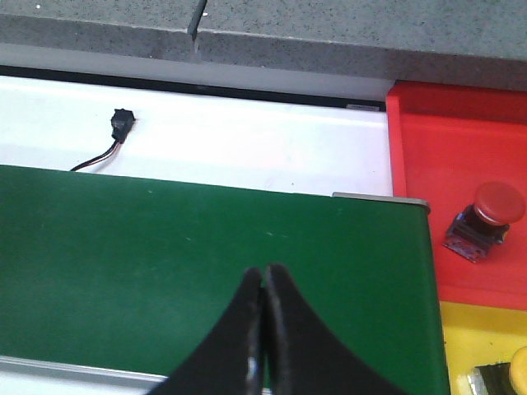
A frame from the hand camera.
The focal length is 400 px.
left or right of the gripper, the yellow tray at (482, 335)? right
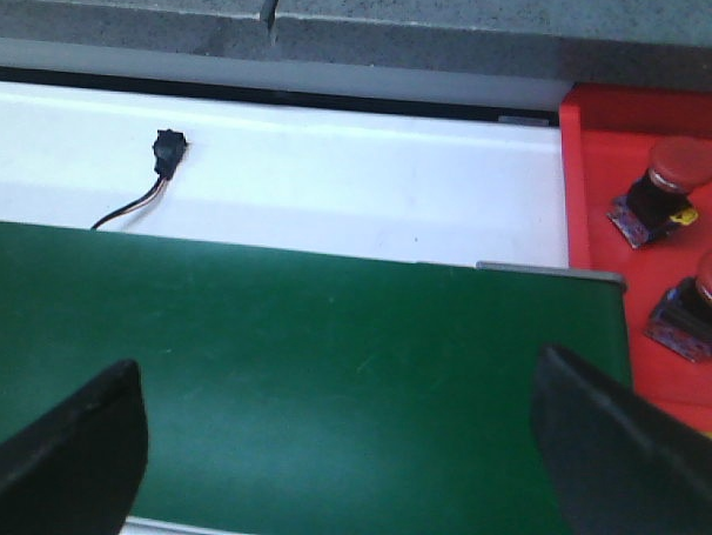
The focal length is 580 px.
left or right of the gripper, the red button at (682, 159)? right
